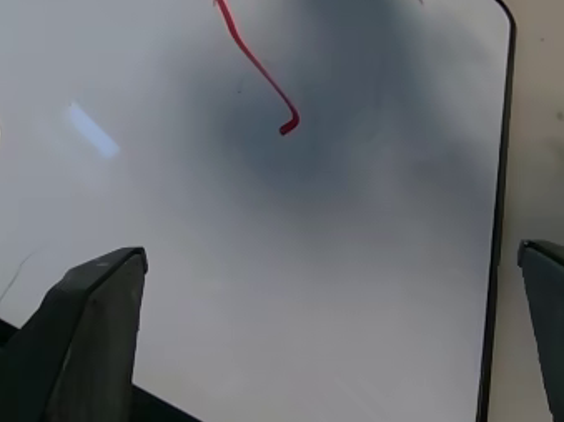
Along the camera's depth axis, how much farther is the spot at (470, 102) than the spot at (22, 4)? Report lengths in centimeters. Leave out the unit.
12.5
Estimate how far from the lens the spot at (233, 125) is. Report lengths in centimeters. Leave out the unit.
22.8
the stroke seen at (235, 29) further than 20 centimeters from cam
Write 1 for yes and 0 for no.
1
Say the depth of the spot at (373, 260). Report lengths in centimeters. Leave out the unit.
24.2
How far away from the viewer does the spot at (461, 382) sit? Report lengths in centimeters. Leave out the unit.
23.7
What is the direct line distance between the spot at (421, 35) and the stroke seen at (235, 29)? Report lengths in centimeters. Leave out the unit.
11.2
